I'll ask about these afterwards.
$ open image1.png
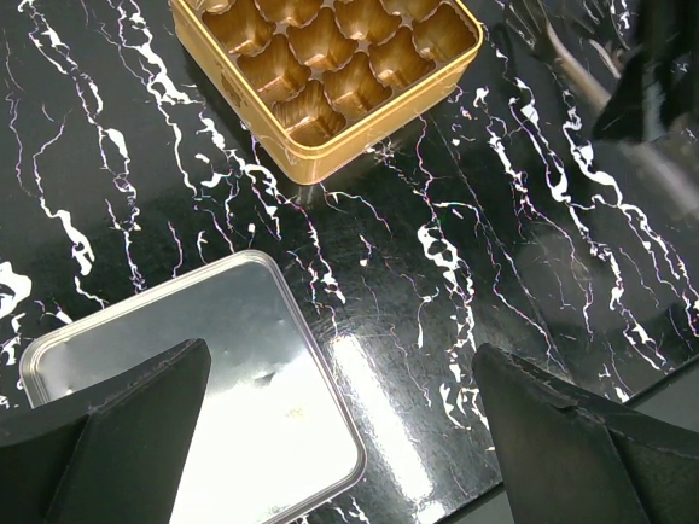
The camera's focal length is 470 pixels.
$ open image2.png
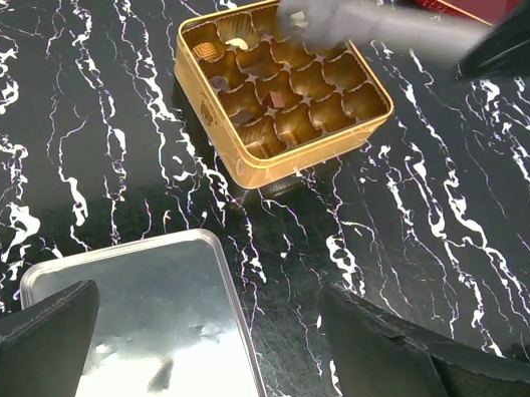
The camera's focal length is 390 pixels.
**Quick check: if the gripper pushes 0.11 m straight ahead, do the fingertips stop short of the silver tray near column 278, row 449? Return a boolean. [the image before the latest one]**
false

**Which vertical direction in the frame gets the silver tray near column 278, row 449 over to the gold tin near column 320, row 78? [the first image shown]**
up

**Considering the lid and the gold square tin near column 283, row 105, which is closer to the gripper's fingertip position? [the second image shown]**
lid

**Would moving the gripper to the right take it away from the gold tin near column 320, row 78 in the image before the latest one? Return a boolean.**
true

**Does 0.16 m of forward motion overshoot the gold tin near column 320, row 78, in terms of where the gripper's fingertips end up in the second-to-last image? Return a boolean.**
false

